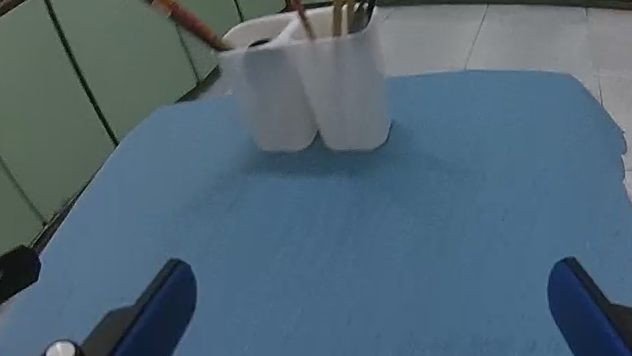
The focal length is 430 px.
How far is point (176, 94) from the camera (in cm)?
171.2
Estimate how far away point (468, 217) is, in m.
0.324
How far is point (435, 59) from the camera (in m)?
1.661
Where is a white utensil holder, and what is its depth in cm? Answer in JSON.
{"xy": [262, 77], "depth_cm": 37.8}
